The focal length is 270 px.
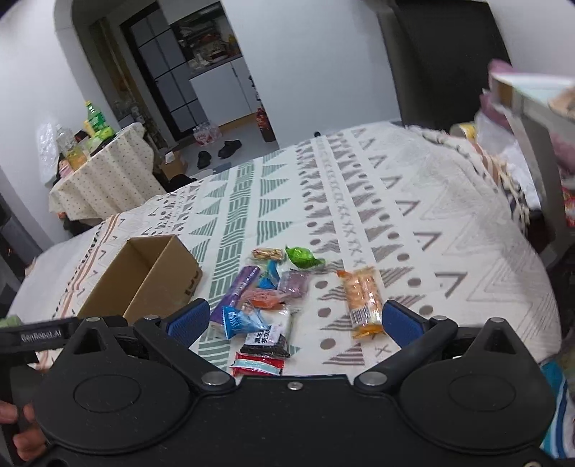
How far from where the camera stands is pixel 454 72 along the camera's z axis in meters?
0.513

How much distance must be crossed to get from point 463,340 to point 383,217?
1.196 feet

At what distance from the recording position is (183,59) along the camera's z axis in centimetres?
253.1

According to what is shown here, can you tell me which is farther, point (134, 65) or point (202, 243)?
point (134, 65)

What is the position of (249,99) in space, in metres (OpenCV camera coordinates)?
(-0.478, -1.442, 2.539)

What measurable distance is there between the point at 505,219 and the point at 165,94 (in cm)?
366.2

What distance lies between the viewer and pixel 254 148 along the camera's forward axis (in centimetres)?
206.5

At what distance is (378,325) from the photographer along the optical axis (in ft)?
0.908

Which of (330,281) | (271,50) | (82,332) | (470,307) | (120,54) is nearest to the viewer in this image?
(82,332)

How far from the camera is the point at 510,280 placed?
9.61 inches

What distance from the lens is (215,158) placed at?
2194 millimetres

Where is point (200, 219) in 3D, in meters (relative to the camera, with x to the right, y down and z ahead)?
(-0.232, -0.042, 0.635)

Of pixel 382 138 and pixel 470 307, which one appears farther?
pixel 382 138

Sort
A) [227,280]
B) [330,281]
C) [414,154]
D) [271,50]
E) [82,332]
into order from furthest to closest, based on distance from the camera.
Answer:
1. [271,50]
2. [414,154]
3. [227,280]
4. [330,281]
5. [82,332]

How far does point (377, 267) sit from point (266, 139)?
6.301ft

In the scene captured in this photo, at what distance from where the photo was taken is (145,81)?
262.4 cm

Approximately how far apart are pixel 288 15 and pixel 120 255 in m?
1.472

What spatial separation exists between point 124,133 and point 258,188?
0.812 metres

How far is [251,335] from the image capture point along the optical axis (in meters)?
0.315

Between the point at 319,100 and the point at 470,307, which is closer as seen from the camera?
the point at 470,307

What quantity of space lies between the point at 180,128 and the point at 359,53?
8.884 feet

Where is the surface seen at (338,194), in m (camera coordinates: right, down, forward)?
(0.085, -0.081, 0.511)

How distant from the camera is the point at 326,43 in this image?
1243 mm
